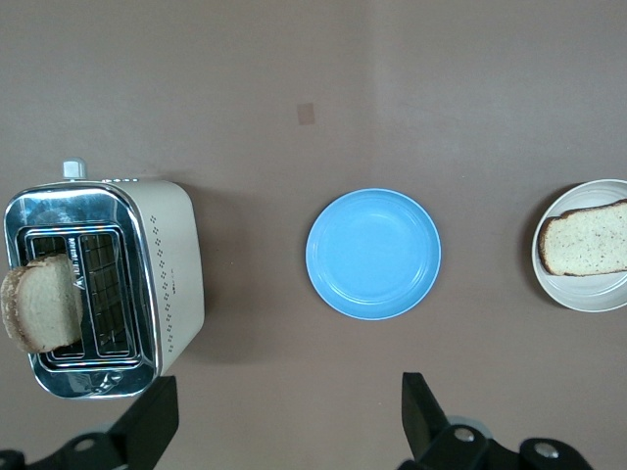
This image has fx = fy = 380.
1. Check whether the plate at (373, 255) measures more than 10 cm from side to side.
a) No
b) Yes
b
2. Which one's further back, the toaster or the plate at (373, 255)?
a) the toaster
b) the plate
b
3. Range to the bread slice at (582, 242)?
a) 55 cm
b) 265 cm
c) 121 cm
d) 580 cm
a
